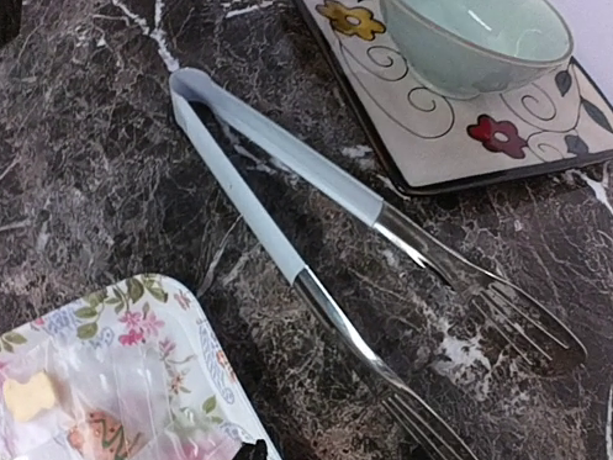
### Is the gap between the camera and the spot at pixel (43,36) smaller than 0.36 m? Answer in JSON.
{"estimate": true}

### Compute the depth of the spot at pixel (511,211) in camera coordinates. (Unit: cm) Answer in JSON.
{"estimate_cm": 21.7}

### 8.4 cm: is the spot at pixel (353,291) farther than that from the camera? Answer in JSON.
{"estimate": true}

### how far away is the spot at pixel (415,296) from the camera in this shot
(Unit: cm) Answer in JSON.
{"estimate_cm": 18.7}

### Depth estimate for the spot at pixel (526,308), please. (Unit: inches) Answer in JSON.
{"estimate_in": 7.5}

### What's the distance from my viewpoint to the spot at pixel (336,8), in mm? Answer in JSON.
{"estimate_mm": 270}

